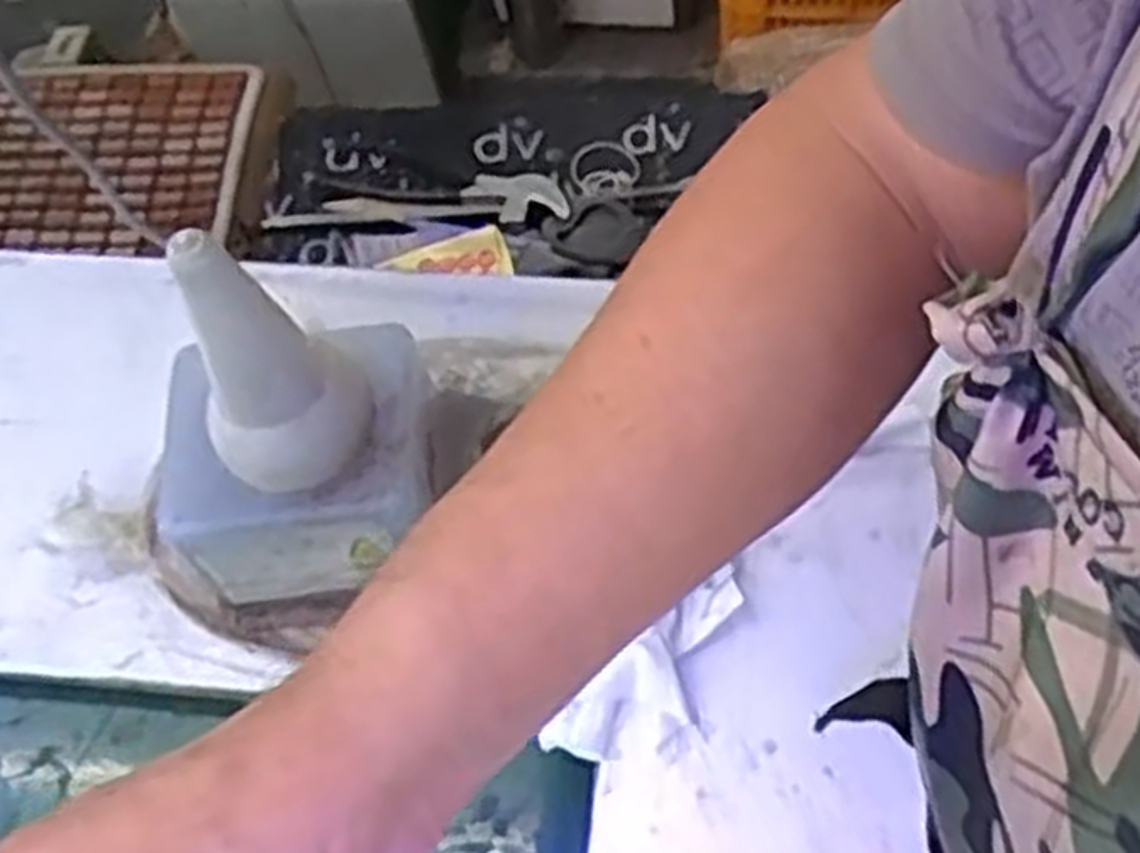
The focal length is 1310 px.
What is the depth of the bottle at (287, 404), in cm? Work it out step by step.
Edges: (198, 231), (198, 608)
Real size ~ 16.9 cm
Size in the image = 608 - 231 = 377 px
Distance from the camera = focal length * real size / size in the image = 1310 * 16.9 / 377 = 58.7 cm
